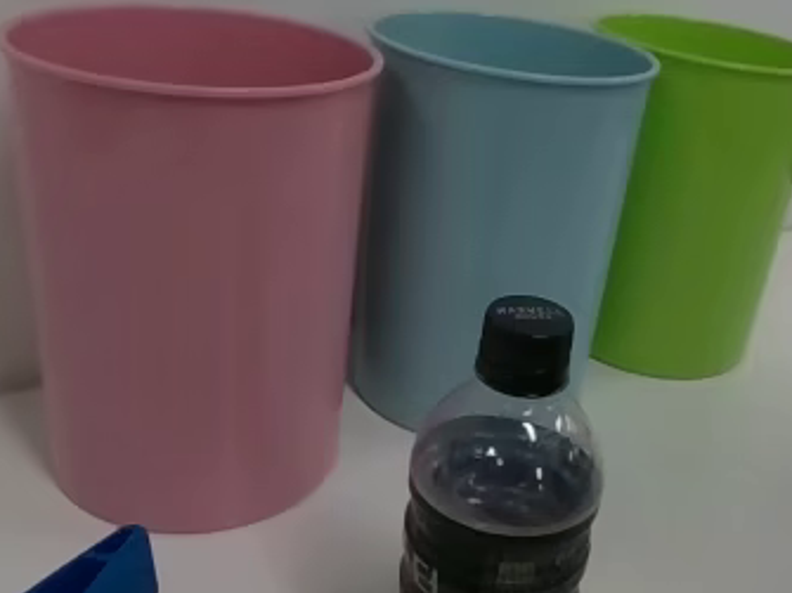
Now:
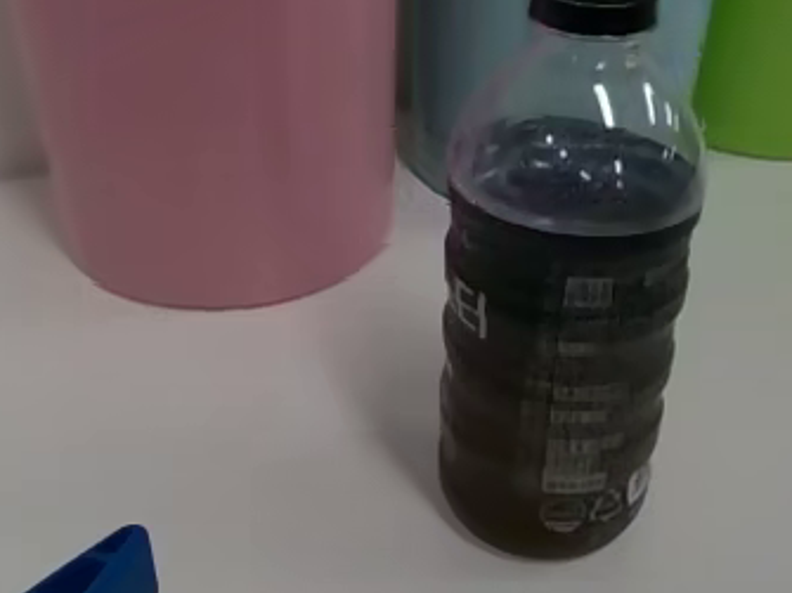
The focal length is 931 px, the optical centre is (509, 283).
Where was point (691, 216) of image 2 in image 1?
[592, 512]
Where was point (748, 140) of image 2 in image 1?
[641, 360]
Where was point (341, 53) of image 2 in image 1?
[311, 327]
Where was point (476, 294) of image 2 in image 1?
[430, 568]
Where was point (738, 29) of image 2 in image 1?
[633, 272]
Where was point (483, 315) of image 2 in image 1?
[435, 584]
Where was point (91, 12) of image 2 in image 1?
[111, 303]
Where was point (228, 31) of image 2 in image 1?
[223, 319]
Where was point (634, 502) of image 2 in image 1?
out of view
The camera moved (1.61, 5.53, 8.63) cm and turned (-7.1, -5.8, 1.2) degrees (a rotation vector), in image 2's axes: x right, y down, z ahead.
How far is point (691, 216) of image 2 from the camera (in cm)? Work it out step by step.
Match in image 1: (592, 512)
Lens distortion: small
Without the rotation = (592, 512) rotated by (7.1, 5.8, -1.2) degrees = (689, 392)
Parallax in y = 392 - 216 = 176 px
Pixels from centre = 392 - 283 = 109 px
Depth = (focal length × move down - pixels from centre × move ahead) / parallax = (931 × 5.53 - 109 × 8.63) / 176 = (5148.43 - 940.67) / 176 = 4207.76 / 176 = 23.9 cm
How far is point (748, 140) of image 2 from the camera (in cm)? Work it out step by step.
Match in image 1: (641, 360)
Lens distortion: small
Without the rotation = (641, 360) rotated by (7.1, 5.8, -1.2) degrees = (739, 241)
Parallax in y = 241 - 140 = 101 px
Pixels from centre = 241 - 283 = -42 px
Depth = (focal length × move down - pixels from centre × move ahead) / parallax = (931 × 5.53 - (-42) × 8.63) / 101 = (5148.43 - (-362.46)) / 101 = 5510.89 / 101 = 54.6 cm
